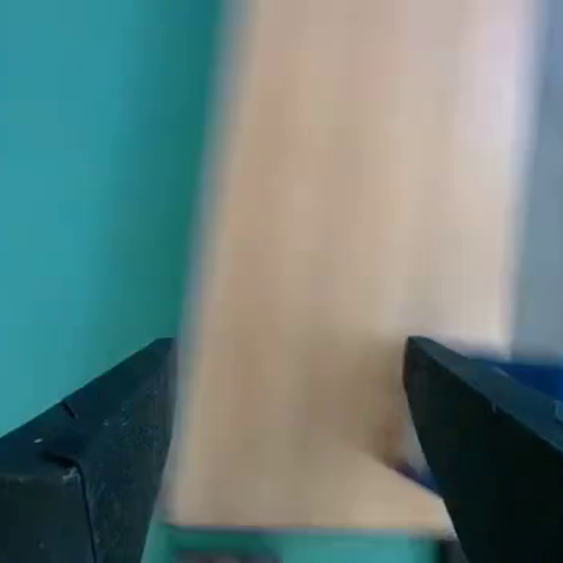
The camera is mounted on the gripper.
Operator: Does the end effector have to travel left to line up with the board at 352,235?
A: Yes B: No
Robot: B
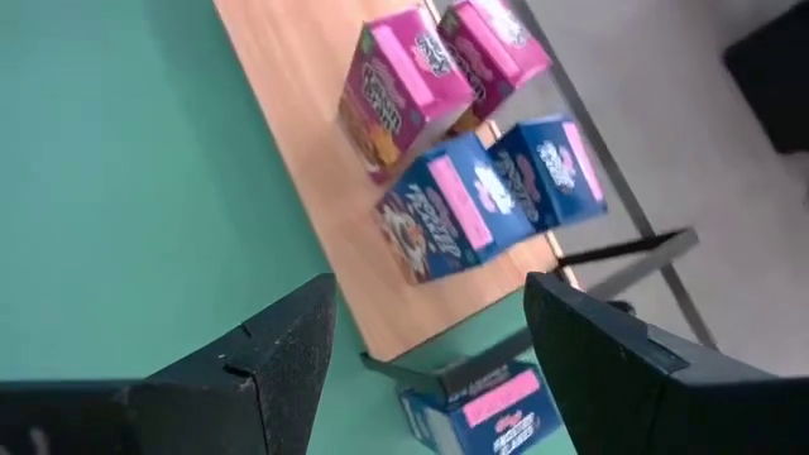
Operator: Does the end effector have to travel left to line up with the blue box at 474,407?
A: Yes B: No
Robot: B
